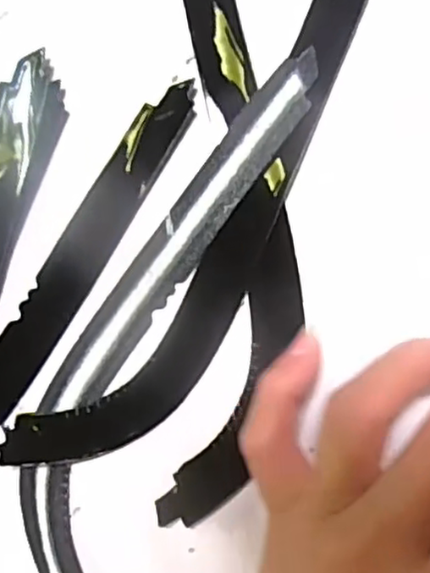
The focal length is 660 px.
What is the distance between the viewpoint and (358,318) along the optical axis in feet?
0.725

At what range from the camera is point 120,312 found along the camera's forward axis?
230 mm

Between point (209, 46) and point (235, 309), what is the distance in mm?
89

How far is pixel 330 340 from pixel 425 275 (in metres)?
0.040

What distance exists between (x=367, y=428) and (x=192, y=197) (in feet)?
0.312

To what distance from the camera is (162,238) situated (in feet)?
0.739

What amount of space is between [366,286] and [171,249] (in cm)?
6.7

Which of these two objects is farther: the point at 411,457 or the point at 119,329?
the point at 119,329

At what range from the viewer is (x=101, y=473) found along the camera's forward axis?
0.766 feet

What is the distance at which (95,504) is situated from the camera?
23.5 cm

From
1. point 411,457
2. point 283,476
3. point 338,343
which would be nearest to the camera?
point 411,457

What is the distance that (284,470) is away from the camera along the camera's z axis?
0.197 meters

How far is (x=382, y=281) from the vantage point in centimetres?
22.3

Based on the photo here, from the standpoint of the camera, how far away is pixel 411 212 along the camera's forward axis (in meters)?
0.224

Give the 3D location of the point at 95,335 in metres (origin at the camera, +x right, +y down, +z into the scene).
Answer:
(-0.042, 0.017, 0.233)

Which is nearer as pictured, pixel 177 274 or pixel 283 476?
pixel 283 476

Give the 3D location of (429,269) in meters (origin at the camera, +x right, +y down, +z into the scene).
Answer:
(0.073, -0.006, 0.224)

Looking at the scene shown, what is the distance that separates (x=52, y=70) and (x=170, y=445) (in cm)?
13.6

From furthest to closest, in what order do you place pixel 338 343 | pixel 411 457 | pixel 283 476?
pixel 338 343
pixel 283 476
pixel 411 457

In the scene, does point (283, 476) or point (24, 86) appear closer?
point (283, 476)

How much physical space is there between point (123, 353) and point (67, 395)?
26 mm

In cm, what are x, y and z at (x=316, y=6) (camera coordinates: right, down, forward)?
(3.3, -9.1, 21.6)

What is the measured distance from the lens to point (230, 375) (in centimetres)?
22.2
